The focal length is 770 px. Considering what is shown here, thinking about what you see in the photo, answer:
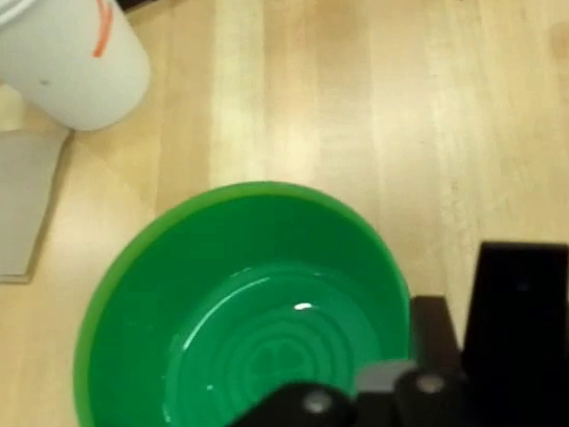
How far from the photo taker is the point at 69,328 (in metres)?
0.36

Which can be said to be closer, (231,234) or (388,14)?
(231,234)

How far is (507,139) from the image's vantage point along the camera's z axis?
0.33 meters

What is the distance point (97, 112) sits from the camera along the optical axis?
39.2 centimetres

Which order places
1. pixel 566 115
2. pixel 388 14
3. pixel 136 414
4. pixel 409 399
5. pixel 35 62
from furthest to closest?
pixel 388 14 → pixel 35 62 → pixel 566 115 → pixel 136 414 → pixel 409 399

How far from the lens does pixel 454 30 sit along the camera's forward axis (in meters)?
0.36

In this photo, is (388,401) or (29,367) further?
(29,367)

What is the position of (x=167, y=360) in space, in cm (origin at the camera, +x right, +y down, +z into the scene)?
(-4.6, 5.9, 31.0)

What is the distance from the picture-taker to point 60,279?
1.225ft

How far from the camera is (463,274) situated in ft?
1.00

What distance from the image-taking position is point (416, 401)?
0.12 metres

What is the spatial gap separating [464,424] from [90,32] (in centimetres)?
29.1

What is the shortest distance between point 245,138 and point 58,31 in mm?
93

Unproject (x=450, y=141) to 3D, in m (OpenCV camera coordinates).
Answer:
(0.073, -0.031, 0.335)

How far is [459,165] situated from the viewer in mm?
328

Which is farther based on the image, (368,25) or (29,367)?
(368,25)

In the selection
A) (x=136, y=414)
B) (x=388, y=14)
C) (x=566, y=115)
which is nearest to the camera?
(x=136, y=414)

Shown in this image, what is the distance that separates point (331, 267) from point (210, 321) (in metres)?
0.06

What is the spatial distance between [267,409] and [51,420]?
0.25 metres

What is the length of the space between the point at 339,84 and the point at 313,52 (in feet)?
0.08

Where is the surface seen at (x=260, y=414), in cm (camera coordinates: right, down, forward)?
(-0.3, 3.0, 11.4)

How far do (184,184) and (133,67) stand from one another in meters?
0.07

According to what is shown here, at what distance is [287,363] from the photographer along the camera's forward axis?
29.7 cm
